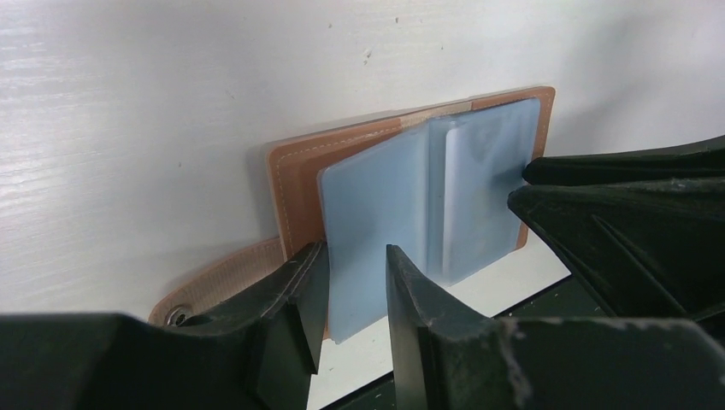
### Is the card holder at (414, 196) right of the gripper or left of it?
right

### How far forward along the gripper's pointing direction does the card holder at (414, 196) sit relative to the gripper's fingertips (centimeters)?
3.4

